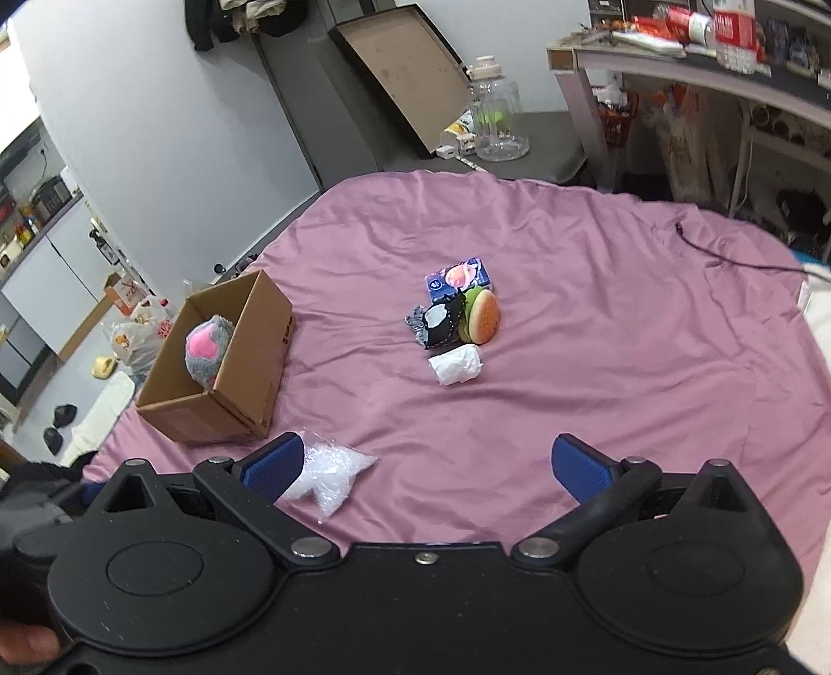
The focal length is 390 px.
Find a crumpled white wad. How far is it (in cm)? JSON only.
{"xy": [457, 364], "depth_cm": 34.6}
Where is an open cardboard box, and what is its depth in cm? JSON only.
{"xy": [260, 364], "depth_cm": 42.1}
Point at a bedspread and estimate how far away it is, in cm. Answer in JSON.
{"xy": [572, 312], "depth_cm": 38.9}
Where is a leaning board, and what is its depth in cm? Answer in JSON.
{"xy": [400, 68], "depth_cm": 81.0}
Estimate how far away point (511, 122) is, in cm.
69.2
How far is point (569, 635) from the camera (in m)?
0.037
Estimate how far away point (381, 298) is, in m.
0.508
